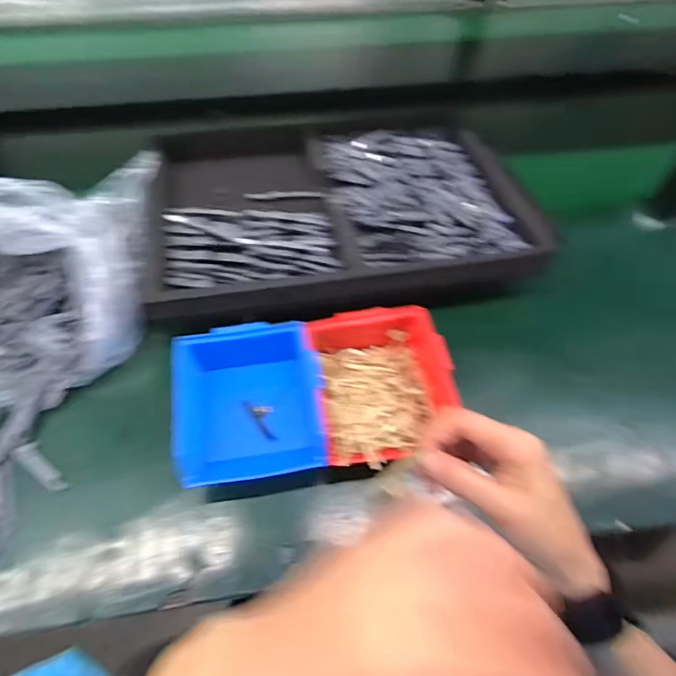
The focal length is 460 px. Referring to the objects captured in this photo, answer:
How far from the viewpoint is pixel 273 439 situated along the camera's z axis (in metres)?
0.454

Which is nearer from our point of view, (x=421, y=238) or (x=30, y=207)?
(x=30, y=207)

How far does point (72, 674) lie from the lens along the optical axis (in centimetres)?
28.9

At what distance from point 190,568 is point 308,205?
1.287ft

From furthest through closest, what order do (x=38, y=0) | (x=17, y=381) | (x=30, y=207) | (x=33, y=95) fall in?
(x=38, y=0) → (x=33, y=95) → (x=17, y=381) → (x=30, y=207)

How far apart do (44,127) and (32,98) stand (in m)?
0.058

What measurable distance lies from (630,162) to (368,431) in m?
0.508

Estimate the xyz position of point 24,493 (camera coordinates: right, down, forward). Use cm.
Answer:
(-29.1, 14.3, 41.2)

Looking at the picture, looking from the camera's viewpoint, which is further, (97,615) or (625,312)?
(625,312)

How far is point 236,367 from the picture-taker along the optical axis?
45.0 centimetres

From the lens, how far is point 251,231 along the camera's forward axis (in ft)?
1.658

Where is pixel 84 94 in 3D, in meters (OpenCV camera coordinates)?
(-0.454, -0.437, 0.775)

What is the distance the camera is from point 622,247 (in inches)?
25.03

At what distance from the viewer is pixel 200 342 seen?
1.406 ft

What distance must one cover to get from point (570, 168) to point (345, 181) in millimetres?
362

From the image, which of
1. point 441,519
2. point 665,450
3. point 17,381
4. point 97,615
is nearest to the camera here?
point 441,519

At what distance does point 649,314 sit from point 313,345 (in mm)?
443

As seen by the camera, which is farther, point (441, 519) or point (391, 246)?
point (391, 246)

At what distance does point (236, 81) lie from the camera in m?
0.877

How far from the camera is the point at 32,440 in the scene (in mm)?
426

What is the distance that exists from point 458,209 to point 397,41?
2.173 feet

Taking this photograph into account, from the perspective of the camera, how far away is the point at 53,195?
418 millimetres

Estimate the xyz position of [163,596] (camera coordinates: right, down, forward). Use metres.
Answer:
(-0.144, 0.211, 0.375)
